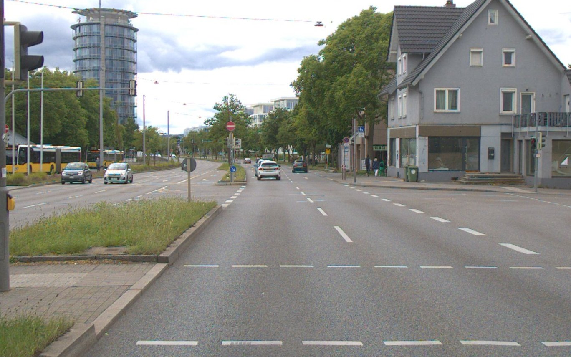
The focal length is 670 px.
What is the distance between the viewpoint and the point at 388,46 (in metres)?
58.1

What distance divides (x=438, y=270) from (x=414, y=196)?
21136 millimetres

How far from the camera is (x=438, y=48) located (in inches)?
1732

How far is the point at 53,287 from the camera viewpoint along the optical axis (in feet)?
26.1

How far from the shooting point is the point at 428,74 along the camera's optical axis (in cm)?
4359

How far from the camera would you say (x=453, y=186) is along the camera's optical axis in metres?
38.5

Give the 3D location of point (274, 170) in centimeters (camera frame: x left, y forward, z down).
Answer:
(84, 5202, -61)

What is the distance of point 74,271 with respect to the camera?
29.7 feet

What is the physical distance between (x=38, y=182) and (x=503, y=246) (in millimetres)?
40086

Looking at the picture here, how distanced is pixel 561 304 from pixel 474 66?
38.2 metres

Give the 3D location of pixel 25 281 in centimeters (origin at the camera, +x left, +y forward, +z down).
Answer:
(320, 837, 121)

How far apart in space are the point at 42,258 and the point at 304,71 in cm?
5400

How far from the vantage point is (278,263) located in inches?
403

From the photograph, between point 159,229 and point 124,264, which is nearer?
point 124,264

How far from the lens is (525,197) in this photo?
31.7 meters

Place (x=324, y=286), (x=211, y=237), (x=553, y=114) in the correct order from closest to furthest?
(x=324, y=286)
(x=211, y=237)
(x=553, y=114)

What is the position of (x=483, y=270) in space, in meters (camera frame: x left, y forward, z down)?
(-2.87, 9.74, 1.27)

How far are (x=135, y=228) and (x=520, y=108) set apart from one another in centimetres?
3750

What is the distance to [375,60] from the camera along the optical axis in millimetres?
58616

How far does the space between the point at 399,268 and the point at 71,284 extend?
4.51m

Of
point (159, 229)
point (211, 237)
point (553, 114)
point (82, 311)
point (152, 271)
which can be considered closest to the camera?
point (82, 311)

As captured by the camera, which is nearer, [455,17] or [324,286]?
[324,286]

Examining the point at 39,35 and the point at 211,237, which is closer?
the point at 39,35
